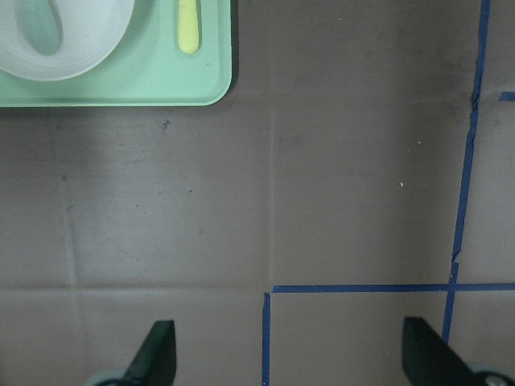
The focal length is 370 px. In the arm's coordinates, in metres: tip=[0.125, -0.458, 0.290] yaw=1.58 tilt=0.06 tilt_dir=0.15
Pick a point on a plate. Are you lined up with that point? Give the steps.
Plate: at (88, 45)
Spot straight below the gripper: (268, 202)
Gap right in the picture ≈ -0.191 m
Gap up in the picture ≈ 0.181 m
Picture right, in the arm's axes = (cos(yaw), sin(yaw)) = (cos(1.58), sin(1.58)) = (-0.009, 1.000)
Picture up, in the arm's axes = (-sin(yaw), cos(yaw)) = (-1.000, -0.009)
Move = gap right * picture right + gap up * picture up = -0.191 * (-0.009, 1.000) + 0.181 * (-1.000, -0.009) = (-0.179, -0.193) m
New position = tip + move = (0.125, -0.458) + (-0.179, -0.193) = (-0.054, -0.651) m
Distance to move = sqrt((-0.179)^2 + (-0.193)^2) = 0.263 m
Lined up (within 0.02 m)? 0.263 >= 0.02, so no
